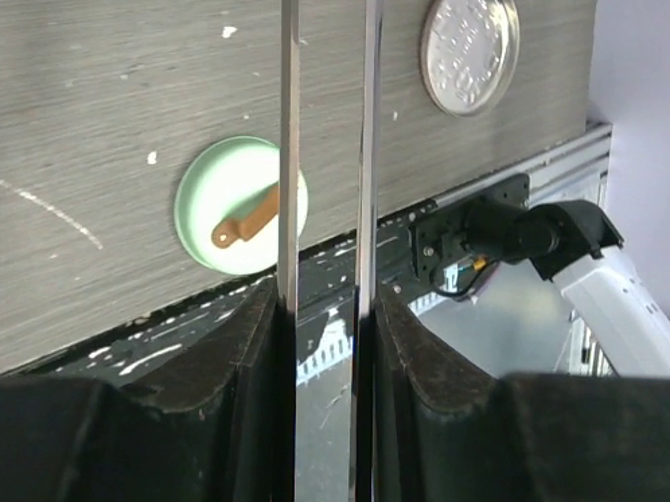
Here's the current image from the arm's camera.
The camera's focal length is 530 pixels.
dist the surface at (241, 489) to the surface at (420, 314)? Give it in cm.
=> 54.5 centimetres.
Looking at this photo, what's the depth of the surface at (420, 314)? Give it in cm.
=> 61.1 centimetres.
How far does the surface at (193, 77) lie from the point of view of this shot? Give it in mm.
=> 369 millimetres.
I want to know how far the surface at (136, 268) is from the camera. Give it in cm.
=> 38.7 centimetres.
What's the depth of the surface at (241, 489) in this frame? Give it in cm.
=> 7.9 centimetres.
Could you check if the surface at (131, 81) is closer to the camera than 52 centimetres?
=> Yes.
